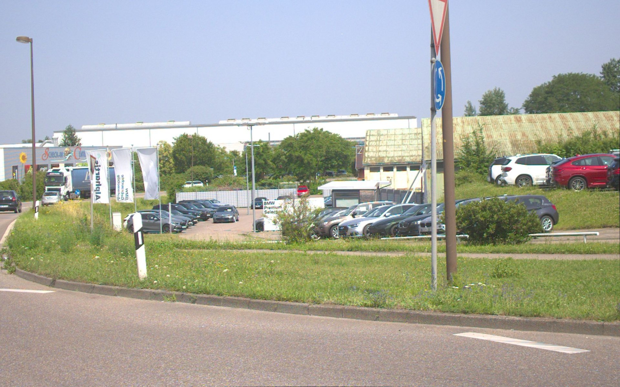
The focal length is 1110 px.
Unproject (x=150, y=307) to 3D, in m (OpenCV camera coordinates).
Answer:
(-1.96, 1.46, 13.79)

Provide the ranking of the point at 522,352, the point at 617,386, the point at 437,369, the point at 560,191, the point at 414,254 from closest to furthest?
the point at 617,386, the point at 437,369, the point at 522,352, the point at 414,254, the point at 560,191

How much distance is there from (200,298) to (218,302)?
30 cm

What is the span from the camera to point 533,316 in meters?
10.9

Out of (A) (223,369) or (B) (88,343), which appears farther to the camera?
(B) (88,343)

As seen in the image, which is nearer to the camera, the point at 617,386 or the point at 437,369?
the point at 617,386

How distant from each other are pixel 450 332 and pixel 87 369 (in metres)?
3.61

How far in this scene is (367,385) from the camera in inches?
324

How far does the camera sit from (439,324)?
1137 cm

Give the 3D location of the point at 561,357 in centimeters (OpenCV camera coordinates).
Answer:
(211, 139, 922)

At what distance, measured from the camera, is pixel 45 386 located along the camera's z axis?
332 inches

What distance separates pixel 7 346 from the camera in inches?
422

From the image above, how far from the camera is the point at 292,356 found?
31.5ft

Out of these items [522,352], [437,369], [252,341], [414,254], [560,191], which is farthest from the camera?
[560,191]

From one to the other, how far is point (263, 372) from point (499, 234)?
63.3 feet

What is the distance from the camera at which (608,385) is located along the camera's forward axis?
313 inches

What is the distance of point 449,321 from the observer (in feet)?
37.1

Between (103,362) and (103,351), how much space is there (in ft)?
2.02

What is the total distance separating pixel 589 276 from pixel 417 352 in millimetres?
9077

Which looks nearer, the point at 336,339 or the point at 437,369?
the point at 437,369

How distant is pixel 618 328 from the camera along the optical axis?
10235 millimetres

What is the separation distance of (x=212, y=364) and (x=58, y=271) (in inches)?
377

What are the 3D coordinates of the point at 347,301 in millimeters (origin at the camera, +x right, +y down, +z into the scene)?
(449, 1266, 12579)
